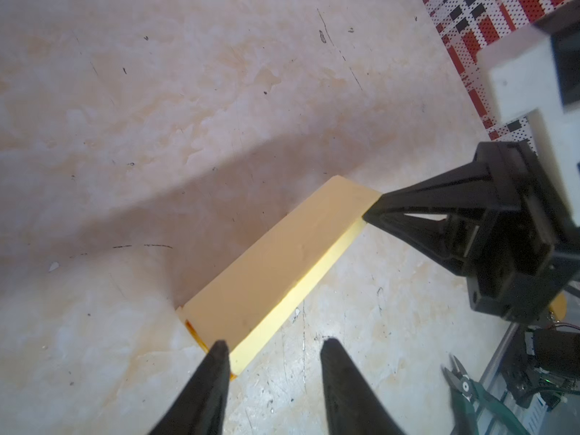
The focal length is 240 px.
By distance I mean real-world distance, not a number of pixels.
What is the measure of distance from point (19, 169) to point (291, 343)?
28.5 centimetres

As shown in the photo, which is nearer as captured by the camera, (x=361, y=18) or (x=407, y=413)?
(x=407, y=413)

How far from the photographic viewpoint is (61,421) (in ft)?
0.55

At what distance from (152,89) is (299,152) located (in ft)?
0.59

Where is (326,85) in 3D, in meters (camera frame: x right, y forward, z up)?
(0.055, 0.375, 0.188)

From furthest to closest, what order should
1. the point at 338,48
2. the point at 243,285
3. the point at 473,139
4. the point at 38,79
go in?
the point at 473,139 → the point at 338,48 → the point at 38,79 → the point at 243,285

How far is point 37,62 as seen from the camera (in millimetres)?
205

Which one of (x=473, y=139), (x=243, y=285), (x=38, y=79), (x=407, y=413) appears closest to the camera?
(x=243, y=285)

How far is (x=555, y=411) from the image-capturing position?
45.8 centimetres

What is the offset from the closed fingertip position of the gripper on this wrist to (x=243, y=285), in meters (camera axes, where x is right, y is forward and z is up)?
(-0.024, 0.058, 0.009)

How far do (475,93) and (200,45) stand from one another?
0.68m

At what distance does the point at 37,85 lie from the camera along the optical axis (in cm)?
20.1

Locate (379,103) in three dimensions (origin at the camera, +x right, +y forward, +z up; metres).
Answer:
(0.151, 0.426, 0.182)

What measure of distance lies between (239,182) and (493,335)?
483mm

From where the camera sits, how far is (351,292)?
12.36 inches

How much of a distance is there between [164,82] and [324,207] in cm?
21.7

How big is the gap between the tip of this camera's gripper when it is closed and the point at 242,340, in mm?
41

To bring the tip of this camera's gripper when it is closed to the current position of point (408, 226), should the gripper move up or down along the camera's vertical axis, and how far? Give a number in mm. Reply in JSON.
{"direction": "up", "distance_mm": 43}

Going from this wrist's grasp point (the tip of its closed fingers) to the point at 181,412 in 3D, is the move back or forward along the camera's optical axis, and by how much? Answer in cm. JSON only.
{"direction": "back", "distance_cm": 3.5}

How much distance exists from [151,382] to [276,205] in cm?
19.6

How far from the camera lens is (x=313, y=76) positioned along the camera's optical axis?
365 millimetres

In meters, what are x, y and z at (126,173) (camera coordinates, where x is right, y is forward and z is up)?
(-0.155, 0.221, 0.039)

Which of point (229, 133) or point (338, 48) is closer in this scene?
point (229, 133)

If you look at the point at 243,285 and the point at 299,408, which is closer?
the point at 243,285

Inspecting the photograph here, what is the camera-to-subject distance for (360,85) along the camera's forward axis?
0.41 m

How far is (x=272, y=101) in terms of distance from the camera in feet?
1.05

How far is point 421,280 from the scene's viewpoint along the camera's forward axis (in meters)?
0.38
